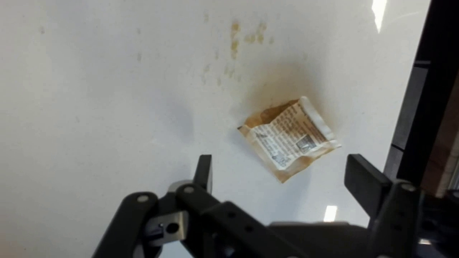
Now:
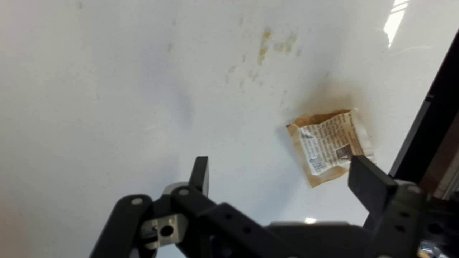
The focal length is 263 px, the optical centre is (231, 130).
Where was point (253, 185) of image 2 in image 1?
[250, 183]
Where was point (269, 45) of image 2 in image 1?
[240, 37]
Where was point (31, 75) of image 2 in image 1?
[8, 108]
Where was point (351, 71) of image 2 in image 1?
[329, 49]
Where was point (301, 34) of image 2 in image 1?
[270, 21]
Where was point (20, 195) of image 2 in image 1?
[20, 228]
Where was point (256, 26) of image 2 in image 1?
[223, 20]
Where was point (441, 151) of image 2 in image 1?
[447, 117]
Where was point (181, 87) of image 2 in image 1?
[158, 95]
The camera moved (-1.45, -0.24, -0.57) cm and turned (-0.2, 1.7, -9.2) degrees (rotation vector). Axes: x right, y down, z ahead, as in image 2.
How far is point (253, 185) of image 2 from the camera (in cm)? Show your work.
Same point in image 1: (250, 183)
Lens distortion: small
Corrected for the turn = (250, 183) rotated by (0.2, -1.7, 9.2) degrees = (234, 184)
Disparity in x = 234 - 253 = -19 px
Pixels from centre = 234 - 231 = 3 px
Depth = (focal length * move right - pixels from centre * move ahead) / disparity = (263 * (-1.45) - 3 * (-0.57)) / (-19) = (-381.35 - (-1.71)) / (-19) = -379.64 / (-19) = 20.0 cm
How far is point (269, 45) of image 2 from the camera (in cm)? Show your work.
Same point in image 1: (240, 37)
Lens distortion: small
Corrected for the turn = (240, 37) rotated by (0.2, -1.7, 9.2) degrees = (247, 38)
Disparity in x = 247 - 269 = -22 px
Pixels from centre = 247 - 231 = 16 px
Depth = (focal length * move right - pixels from centre * move ahead) / disparity = (263 * (-1.45) - 16 * (-0.57)) / (-22) = (-381.35 - (-9.12)) / (-22) = -372.23 / (-22) = 16.9 cm
